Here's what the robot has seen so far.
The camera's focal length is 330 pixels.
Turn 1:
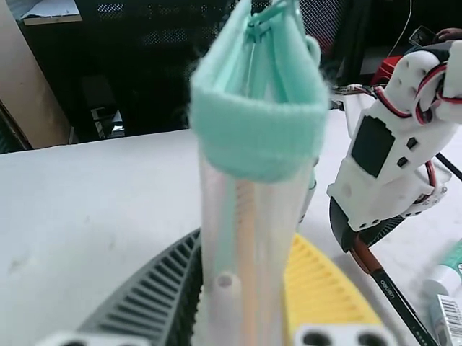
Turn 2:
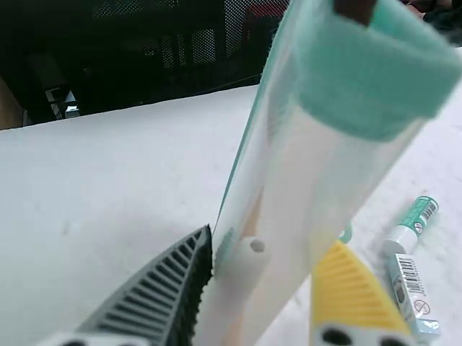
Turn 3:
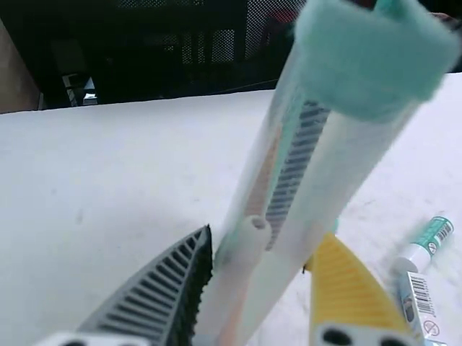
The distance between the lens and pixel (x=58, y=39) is 126.0cm.
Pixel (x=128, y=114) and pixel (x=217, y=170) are 17.1cm apart.
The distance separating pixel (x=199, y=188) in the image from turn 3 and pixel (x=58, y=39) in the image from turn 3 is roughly 124.2cm.
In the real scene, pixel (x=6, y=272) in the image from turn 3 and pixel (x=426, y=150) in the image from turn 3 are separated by 46.7cm, point to point.
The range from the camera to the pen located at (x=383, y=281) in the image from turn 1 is 24.8cm.
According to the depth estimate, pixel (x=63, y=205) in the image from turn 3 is 32.1cm from the camera.
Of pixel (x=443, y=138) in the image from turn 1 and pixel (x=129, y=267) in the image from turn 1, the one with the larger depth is pixel (x=129, y=267) in the image from turn 1.
